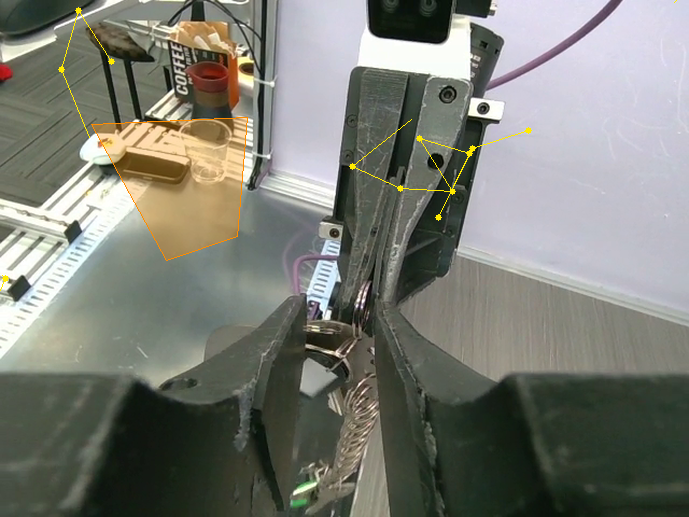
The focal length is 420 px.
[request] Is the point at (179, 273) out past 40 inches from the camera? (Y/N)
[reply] N.
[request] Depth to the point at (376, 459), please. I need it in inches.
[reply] The camera is 20.9 inches from the point at (376, 459).
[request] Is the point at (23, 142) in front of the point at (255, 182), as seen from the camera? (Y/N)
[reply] N.
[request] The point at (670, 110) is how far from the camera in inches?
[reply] 23.2 inches.
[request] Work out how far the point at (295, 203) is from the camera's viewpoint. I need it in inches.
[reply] 31.2 inches from the camera.
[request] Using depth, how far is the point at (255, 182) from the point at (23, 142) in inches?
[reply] Best guess: 66.6 inches.
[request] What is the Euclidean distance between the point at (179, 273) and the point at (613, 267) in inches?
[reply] The distance is about 31.2 inches.
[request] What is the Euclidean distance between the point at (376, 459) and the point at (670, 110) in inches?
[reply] Approximately 24.7 inches.
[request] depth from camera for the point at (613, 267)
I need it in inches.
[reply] The depth is 31.9 inches.
